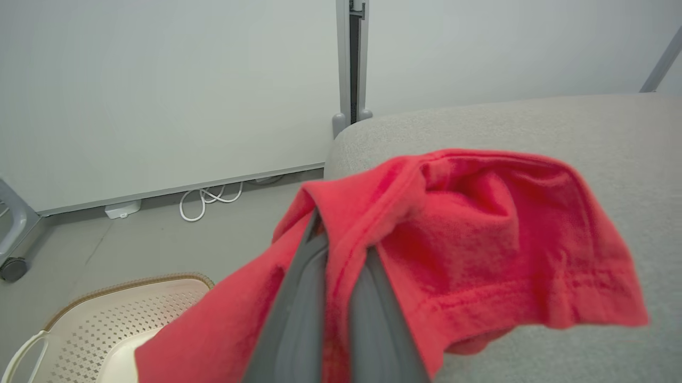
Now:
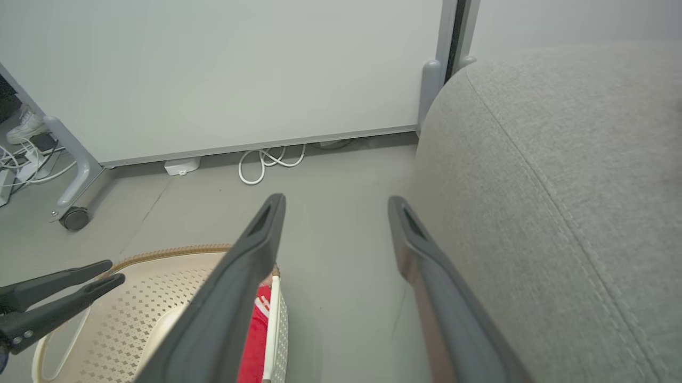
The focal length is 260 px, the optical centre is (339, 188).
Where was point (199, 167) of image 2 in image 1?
[140, 209]
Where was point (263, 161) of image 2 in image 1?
[203, 199]
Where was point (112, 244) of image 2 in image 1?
[56, 289]
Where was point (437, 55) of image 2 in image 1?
[341, 109]
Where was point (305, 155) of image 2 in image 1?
[242, 191]
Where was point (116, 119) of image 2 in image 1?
[56, 170]
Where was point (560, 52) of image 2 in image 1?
[396, 120]
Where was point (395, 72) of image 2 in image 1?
[311, 122]
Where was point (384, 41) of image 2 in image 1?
[299, 100]
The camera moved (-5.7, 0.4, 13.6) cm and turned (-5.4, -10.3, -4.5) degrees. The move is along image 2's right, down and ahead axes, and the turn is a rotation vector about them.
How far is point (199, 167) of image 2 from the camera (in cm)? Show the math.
Match in image 1: (140, 209)
Lens distortion: small
Without the rotation = (140, 209) rotated by (5.4, 10.3, 4.5) degrees = (206, 171)
Shift in x = 206 - 199 = 7 px, too small to triangulate
Depth by eye ~ 78.9 cm
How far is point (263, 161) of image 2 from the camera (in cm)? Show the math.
Match in image 1: (203, 199)
Lens distortion: small
Without the rotation = (203, 199) rotated by (5.4, 10.3, 4.5) degrees = (258, 166)
Shift in x = 258 - 263 = -5 px, too small to triangulate
Depth by eye ~ 76.2 cm
